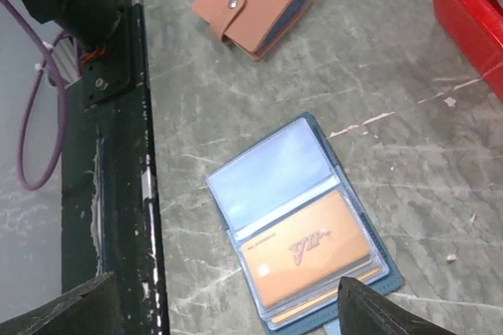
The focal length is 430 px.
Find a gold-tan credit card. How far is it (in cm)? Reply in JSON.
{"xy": [313, 244], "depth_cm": 30.7}
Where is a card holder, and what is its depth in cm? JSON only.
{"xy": [252, 21], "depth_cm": 38.0}
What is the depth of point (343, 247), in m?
0.297
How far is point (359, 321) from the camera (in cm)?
12.2
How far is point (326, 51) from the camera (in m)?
0.359
